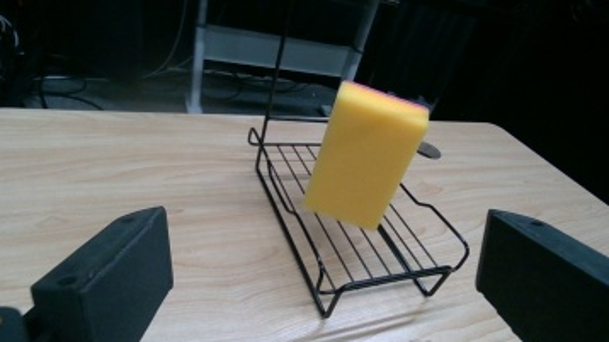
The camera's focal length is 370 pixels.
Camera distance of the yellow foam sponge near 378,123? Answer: 26.5 cm
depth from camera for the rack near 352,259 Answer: 34.5 cm
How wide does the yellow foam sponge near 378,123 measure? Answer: 6.7 cm
